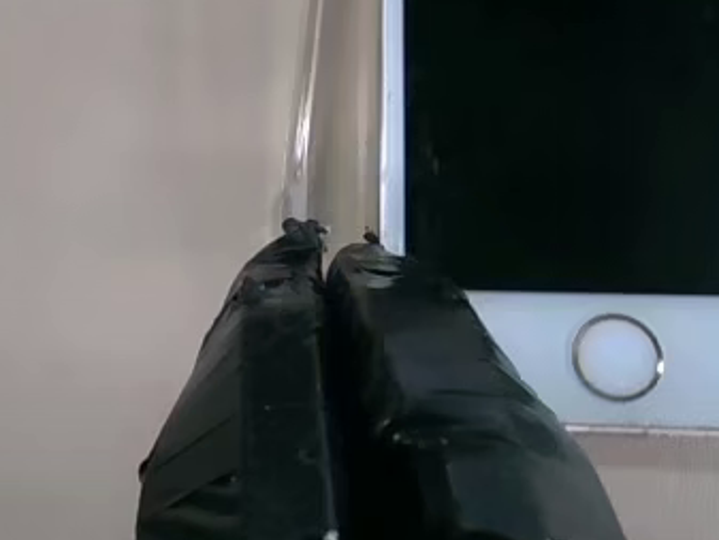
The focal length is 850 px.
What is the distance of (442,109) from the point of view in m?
0.115

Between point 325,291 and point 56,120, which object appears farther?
point 56,120

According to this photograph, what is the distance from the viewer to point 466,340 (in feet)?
0.239

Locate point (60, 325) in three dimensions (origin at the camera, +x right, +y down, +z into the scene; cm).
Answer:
(-4.1, 0.8, 11.3)

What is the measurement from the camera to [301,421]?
0.206 feet

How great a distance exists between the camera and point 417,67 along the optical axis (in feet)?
0.381

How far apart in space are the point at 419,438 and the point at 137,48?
85mm

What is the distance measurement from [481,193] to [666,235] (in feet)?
0.079

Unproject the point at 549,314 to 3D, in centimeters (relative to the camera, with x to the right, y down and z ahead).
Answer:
(2.3, 0.5, 11.0)

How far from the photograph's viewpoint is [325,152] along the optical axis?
120 mm

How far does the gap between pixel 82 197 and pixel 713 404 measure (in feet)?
0.286

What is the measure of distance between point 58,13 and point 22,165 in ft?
0.083

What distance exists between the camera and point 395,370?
67 mm

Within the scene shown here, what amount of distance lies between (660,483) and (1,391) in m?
0.085

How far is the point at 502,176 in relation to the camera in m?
0.113

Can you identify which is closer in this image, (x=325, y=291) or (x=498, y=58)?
(x=325, y=291)

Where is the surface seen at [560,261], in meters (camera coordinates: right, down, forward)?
(0.025, -0.001, 0.112)

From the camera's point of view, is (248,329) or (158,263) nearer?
(248,329)

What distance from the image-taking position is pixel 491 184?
0.371ft

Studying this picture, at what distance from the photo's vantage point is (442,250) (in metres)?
0.111
